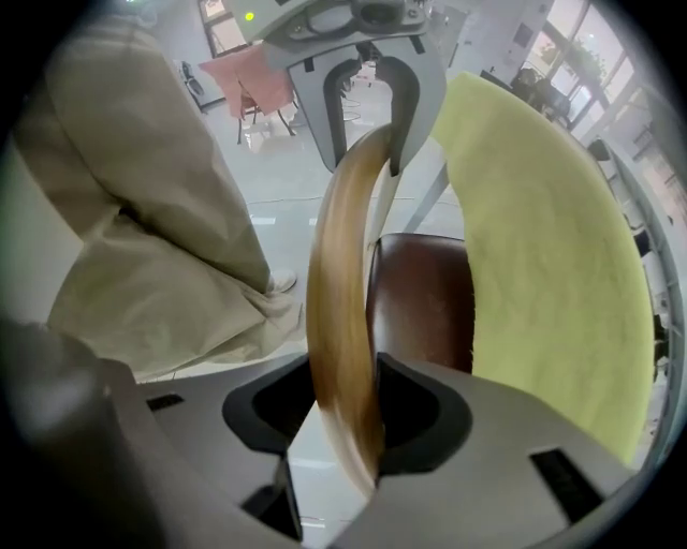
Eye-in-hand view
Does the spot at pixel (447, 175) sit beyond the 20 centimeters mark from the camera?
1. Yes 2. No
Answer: 1.
